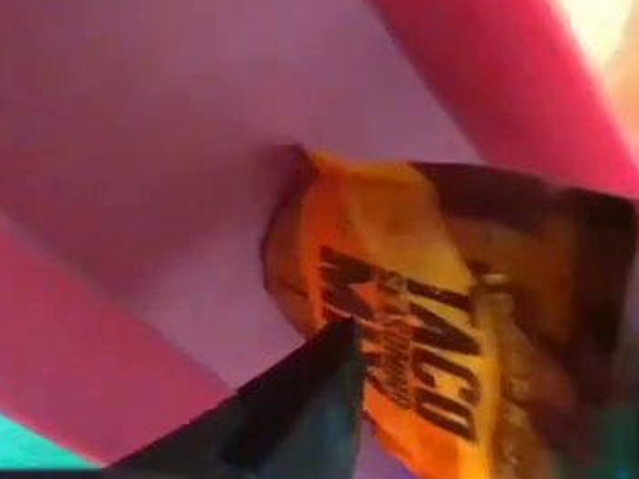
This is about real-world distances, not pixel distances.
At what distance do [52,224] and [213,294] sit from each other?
43mm

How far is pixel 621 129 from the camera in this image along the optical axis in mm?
129

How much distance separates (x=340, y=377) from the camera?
8.6 centimetres

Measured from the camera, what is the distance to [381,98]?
17.9 cm

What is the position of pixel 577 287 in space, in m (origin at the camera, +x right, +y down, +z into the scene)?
(0.034, 0.006, 0.074)

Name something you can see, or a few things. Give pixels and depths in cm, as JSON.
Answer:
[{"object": "reddish-brown spice packet", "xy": [459, 351], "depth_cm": 10.4}]

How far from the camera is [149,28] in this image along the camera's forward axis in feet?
0.515

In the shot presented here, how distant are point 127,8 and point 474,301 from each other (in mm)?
113

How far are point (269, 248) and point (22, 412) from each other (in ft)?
0.261

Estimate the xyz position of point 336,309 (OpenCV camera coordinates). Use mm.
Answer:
(5, 16, 142)

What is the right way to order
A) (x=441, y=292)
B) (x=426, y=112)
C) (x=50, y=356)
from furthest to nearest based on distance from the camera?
(x=426, y=112), (x=50, y=356), (x=441, y=292)

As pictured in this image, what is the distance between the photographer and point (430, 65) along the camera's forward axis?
17.2 centimetres

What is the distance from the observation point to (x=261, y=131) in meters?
0.171

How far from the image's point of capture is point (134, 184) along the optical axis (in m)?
0.164

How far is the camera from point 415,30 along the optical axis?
0.162m

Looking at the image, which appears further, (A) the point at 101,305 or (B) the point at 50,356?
(A) the point at 101,305

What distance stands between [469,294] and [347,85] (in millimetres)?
96

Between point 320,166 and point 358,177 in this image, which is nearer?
point 358,177
